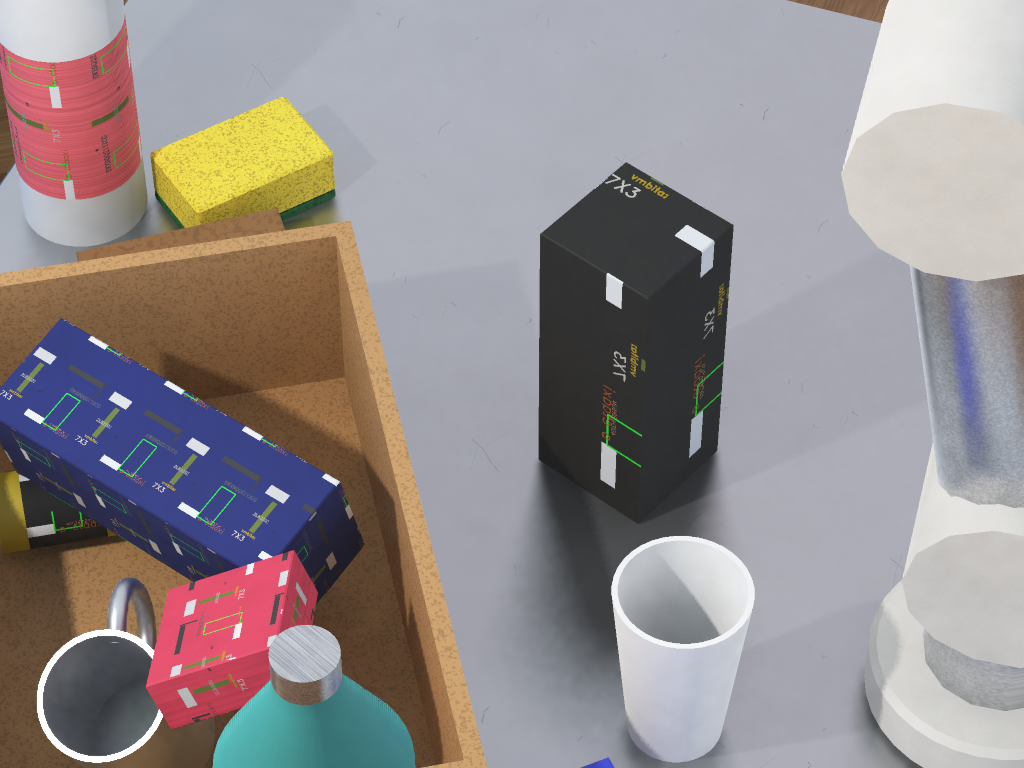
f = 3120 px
If I'm looking through this camera, how far away is pixel (147, 703), in cm? Answer in JSON. Answer: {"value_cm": 163}
If I'm looking through this camera, how far away is the box at pixel (225, 637), in cm? Answer in JSON. Answer: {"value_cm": 152}
If I'm looking through this camera, how far away is the mug at pixel (114, 696), in cm? Answer in JSON. Answer: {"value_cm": 164}
If I'm looking through this camera, how far away is pixel (55, 413), in cm? Answer in JSON. Answer: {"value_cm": 165}
If I'm looking through this camera, how far away is pixel (980, 106), in cm? Answer in JSON. Answer: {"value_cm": 130}
If I'm looking through this camera, how far away is pixel (362, 218), in cm? Answer in JSON. Answer: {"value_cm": 191}
For this image, determine the depth of pixel (964, 653). Give it in cm. Answer in JSON. Answer: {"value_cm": 156}
